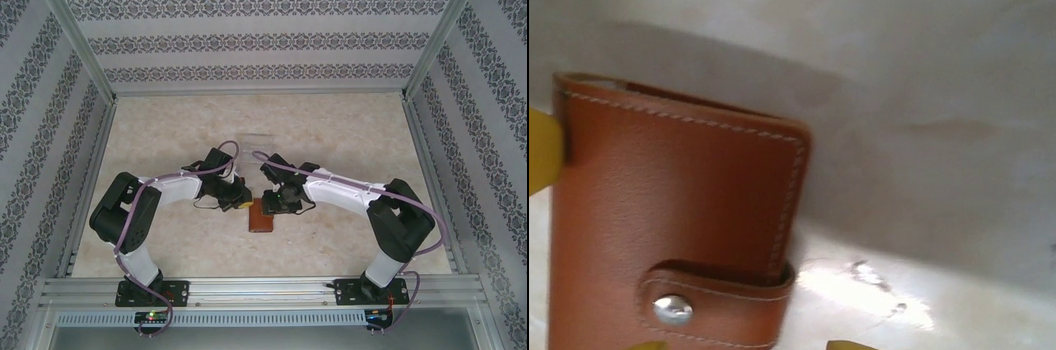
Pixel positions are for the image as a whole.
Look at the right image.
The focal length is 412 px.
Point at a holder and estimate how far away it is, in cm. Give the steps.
Position in the image: (672, 232)
Endpoints: (550, 246), (794, 276)
Span in pixels = √((794 − 550)² + (276 − 246)²) = 246 px
Real span ≈ 7.1 cm
Depth = focal length × real span / span in pixels = 412 × 7.1 / 246 = 11.9 cm
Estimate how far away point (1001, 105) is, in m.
0.101
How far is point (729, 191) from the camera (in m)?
0.102
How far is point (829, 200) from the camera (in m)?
0.119
